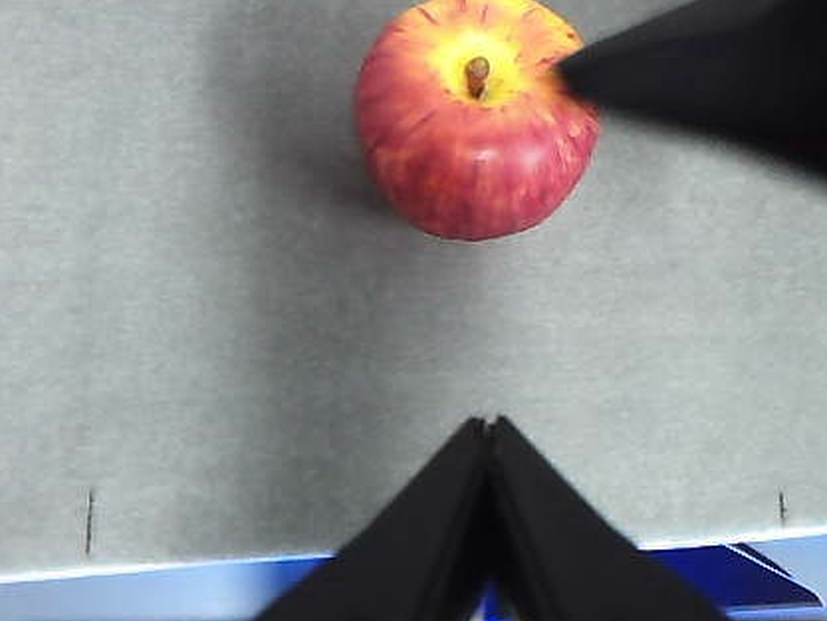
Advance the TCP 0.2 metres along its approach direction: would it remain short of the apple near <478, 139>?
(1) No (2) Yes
1
